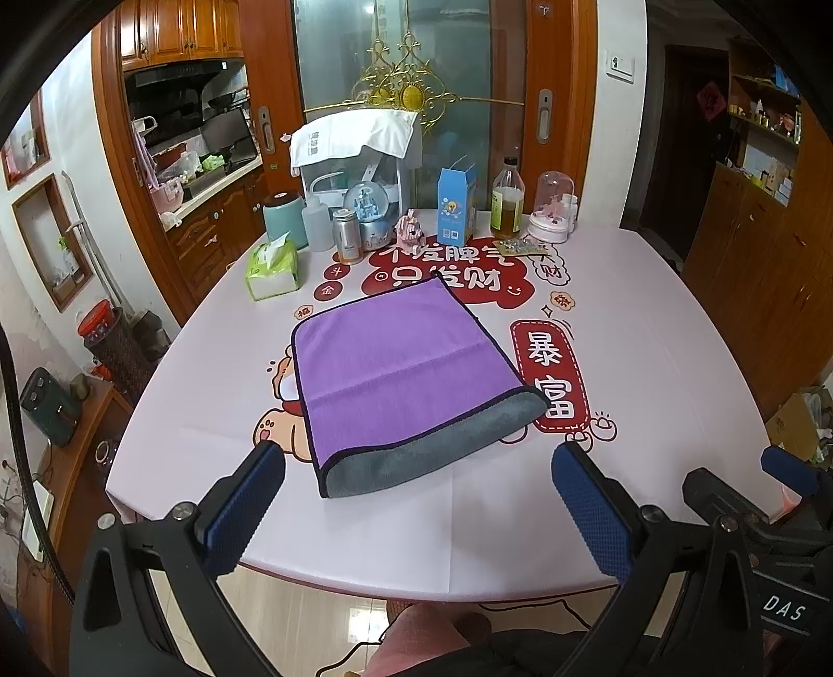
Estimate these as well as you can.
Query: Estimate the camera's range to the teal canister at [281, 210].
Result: 25.0 in.
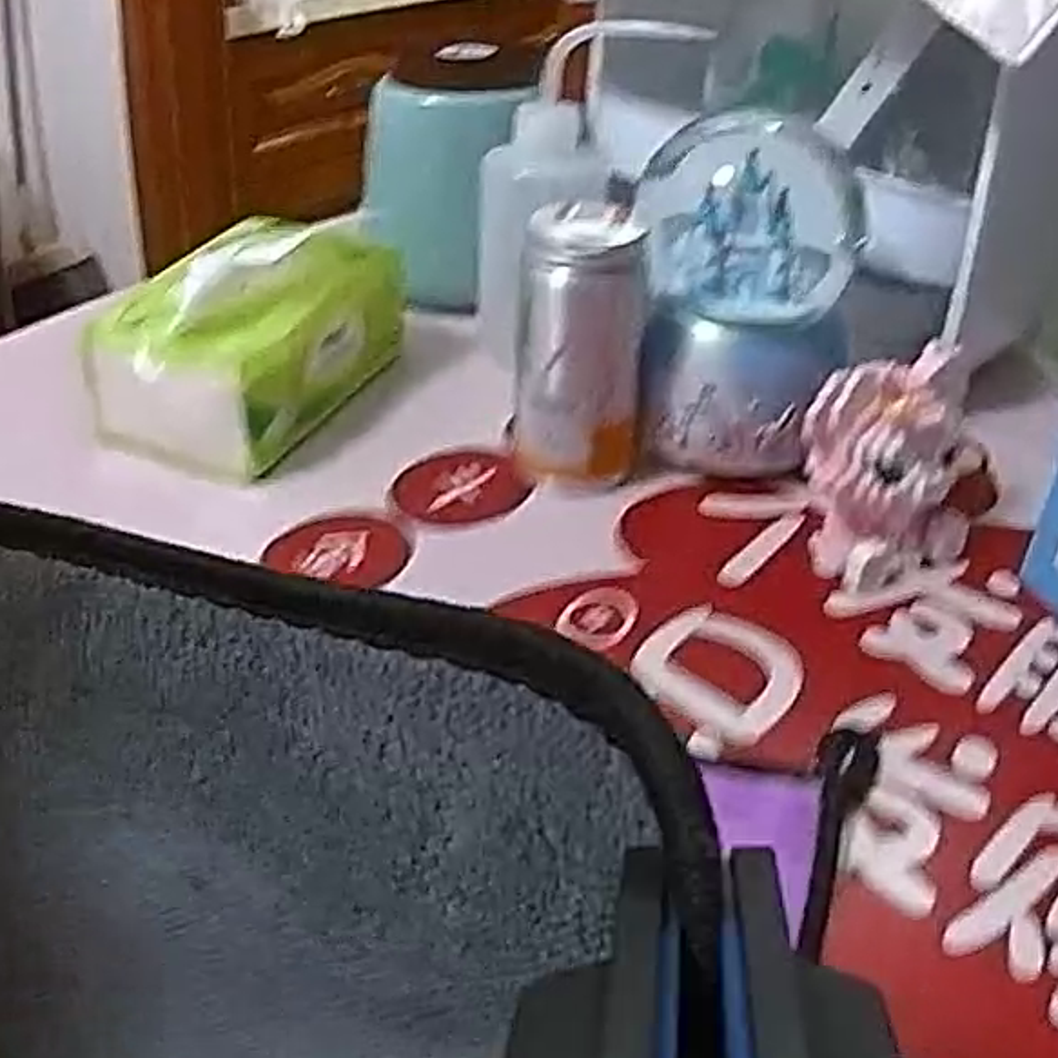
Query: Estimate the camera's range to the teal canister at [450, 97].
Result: 20.4 in.
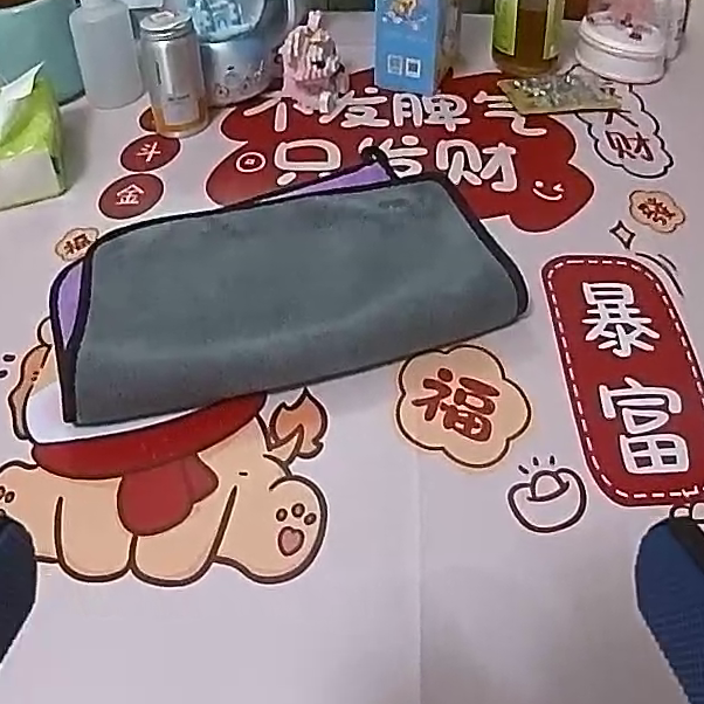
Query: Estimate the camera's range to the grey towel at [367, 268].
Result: 19.5 in.
